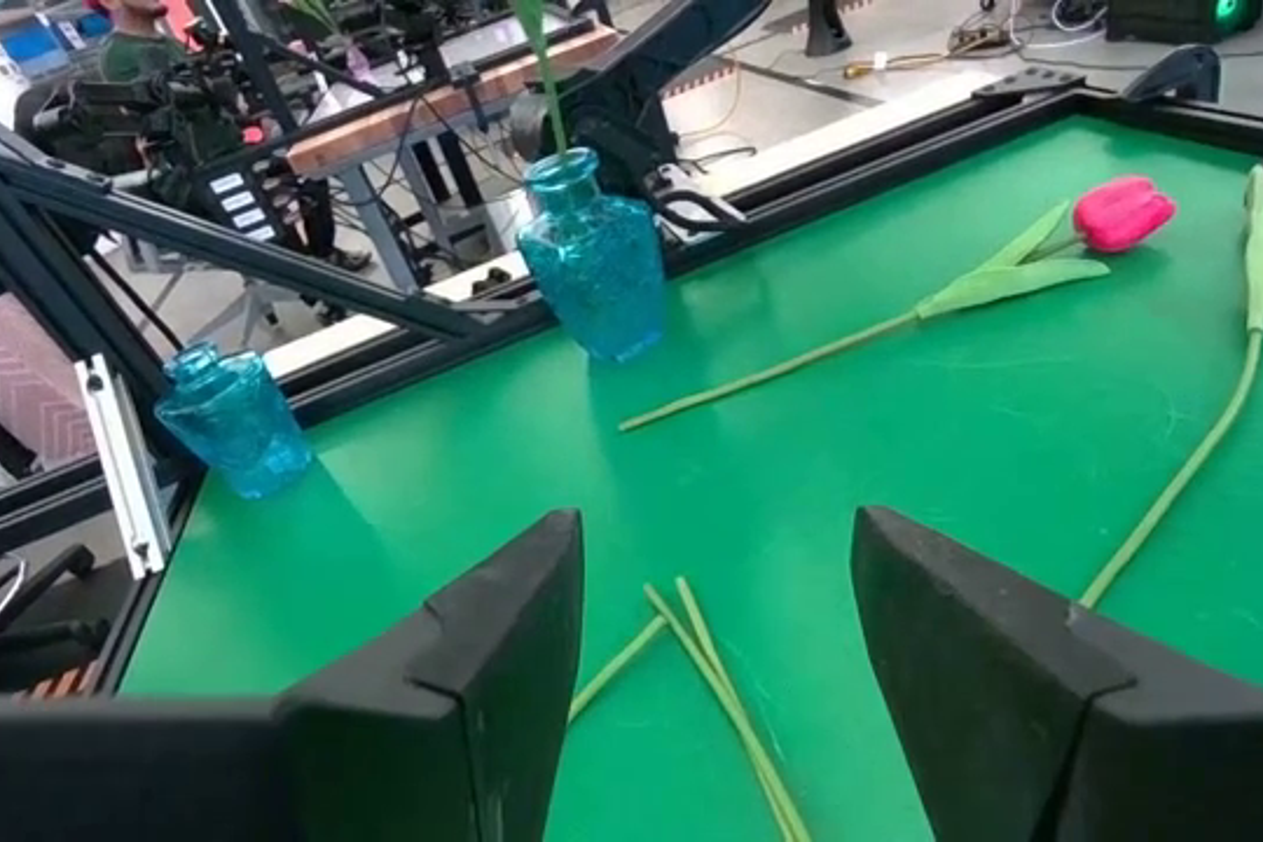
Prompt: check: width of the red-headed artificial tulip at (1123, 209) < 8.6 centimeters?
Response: yes

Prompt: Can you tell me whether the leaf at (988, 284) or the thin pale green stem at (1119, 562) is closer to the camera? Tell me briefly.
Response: the thin pale green stem

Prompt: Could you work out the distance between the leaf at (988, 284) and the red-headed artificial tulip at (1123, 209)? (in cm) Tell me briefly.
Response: My estimate is 8.2 centimeters.

